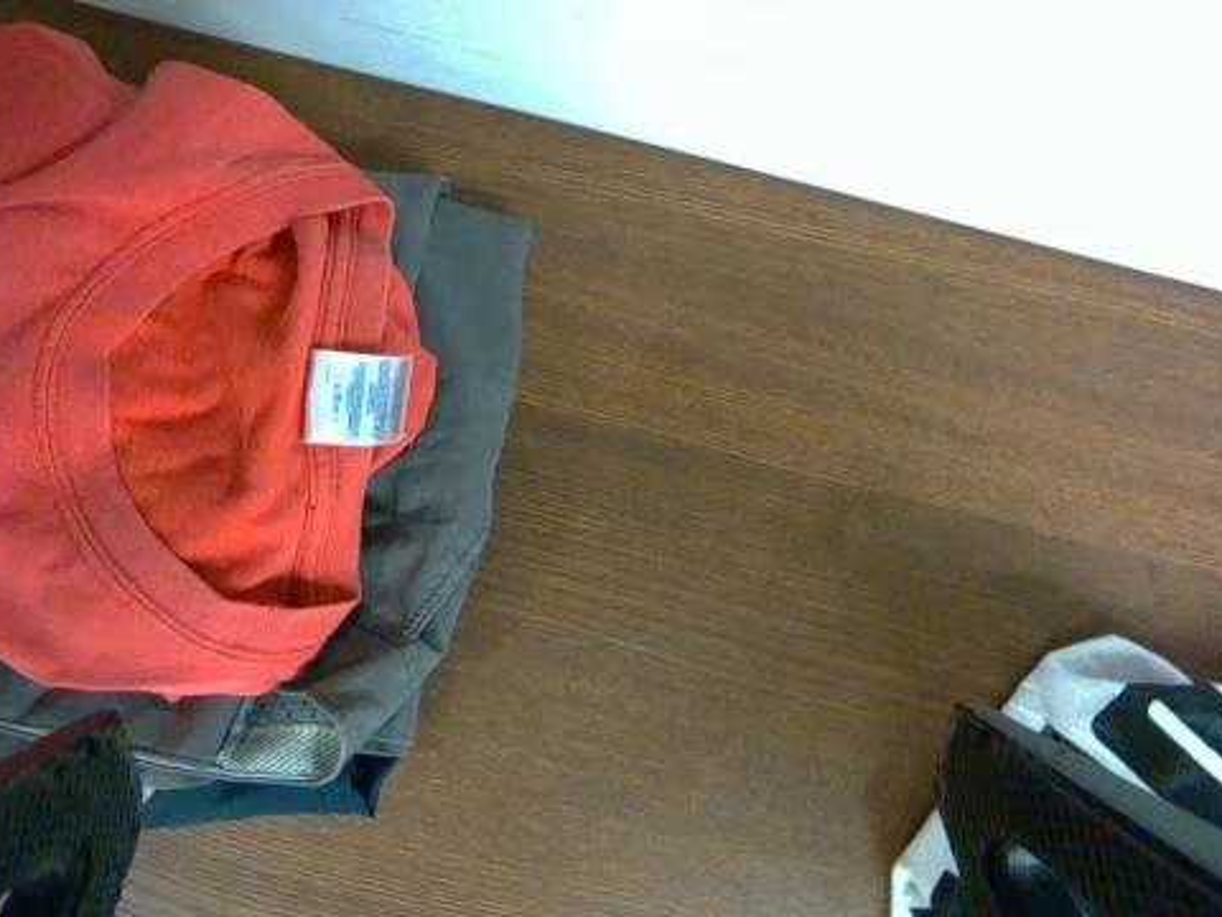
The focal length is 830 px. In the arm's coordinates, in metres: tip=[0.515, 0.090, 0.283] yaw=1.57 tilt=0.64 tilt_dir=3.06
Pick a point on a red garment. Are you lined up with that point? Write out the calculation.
Red garment: at (29, 462)
Spot straight below the gripper: (502, 650)
Offset right in the image ≈ -0.163 m
Offset up in the image ≈ 0.065 m
Image right, in the arm's axes = (cos(yaw), sin(yaw)) = (cos(1.57), sin(1.57)) = (0.001, 1.000)
Image up, in the arm's axes = (-sin(yaw), cos(yaw)) = (-1.000, 0.001)
Move = offset right × image right + offset up × image up = -0.163 × (0.001, 1.000) + 0.065 × (-1.000, 0.001) = (-0.065, -0.163) m
Goal = tip + move = (0.515, 0.090) + (-0.065, -0.163) = (0.450, -0.073) m
Length of the move = √((-0.065)² + (-0.163)²) = 0.175 m
Lined up (within 0.02 m)? 0.175 ≥ 0.02, so no
